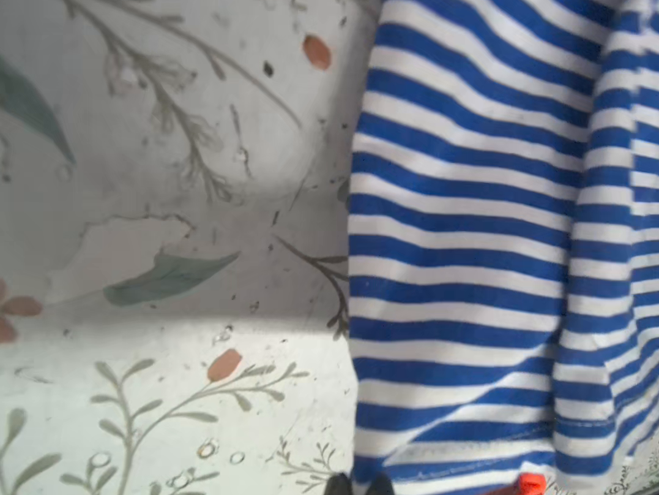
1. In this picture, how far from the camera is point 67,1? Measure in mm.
Around 82 millimeters.
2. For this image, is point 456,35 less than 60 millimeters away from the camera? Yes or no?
No.
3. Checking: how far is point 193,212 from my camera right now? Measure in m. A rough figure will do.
Around 0.10 meters.
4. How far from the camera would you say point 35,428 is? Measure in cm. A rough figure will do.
Around 11 centimeters.
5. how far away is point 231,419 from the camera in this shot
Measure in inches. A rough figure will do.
Around 5 inches.
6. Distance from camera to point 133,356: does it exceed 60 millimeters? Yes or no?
Yes.
